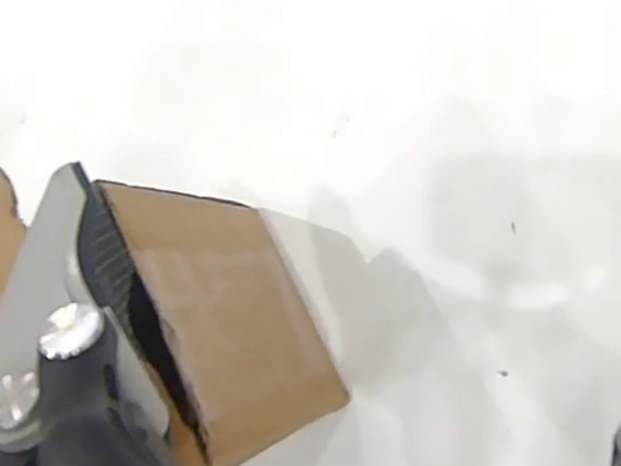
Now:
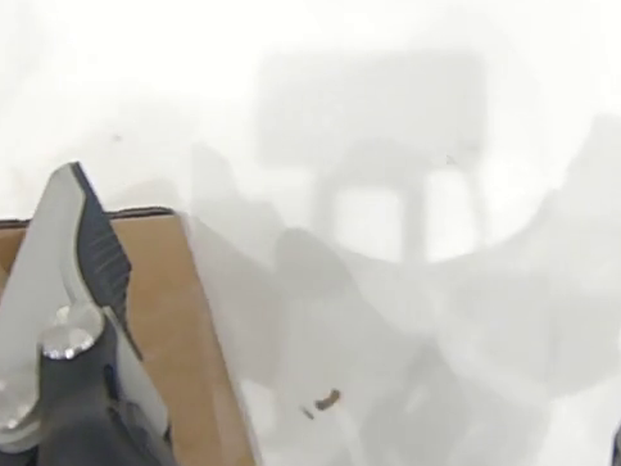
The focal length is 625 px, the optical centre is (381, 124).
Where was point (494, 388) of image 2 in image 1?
[405, 288]
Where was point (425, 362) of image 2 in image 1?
[351, 285]
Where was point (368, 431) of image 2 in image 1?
[325, 350]
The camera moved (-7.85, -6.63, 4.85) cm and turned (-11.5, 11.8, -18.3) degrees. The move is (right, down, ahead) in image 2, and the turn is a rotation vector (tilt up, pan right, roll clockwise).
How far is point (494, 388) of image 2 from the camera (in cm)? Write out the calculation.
Same point in image 1: (405, 288)
Lens distortion: small
Corrected for the turn = (405, 288) rotated by (11.5, -11.8, 18.3) degrees = (246, 141)
Parallax in x = 246 - 494 = -248 px
Pixels from centre = 246 - 381 = -135 px
Depth = (focal length * move right - pixels from centre * move ahead) / parallax = (625 * (-7.85) - (-135) * 4.85) / (-248) = (-4906.25 - (-654.75)) / (-248) = -4251.5 / (-248) = 17.1 cm
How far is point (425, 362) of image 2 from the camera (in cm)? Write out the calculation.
Same point in image 1: (351, 285)
Lens distortion: small
Corrected for the turn = (351, 285) rotated by (11.5, -11.8, 18.3) degrees = (193, 123)
Parallax in y = 123 - 362 = -239 px
Pixels from centre = 123 - 124 = -1 px
Depth = (focal length * move down - pixels from centre * move ahead) / parallax = (625 * (-6.63) - (-1) * 4.85) / (-239) = (-4143.75 - (-4.85)) / (-239) = -4138.9 / (-239) = 17.3 cm
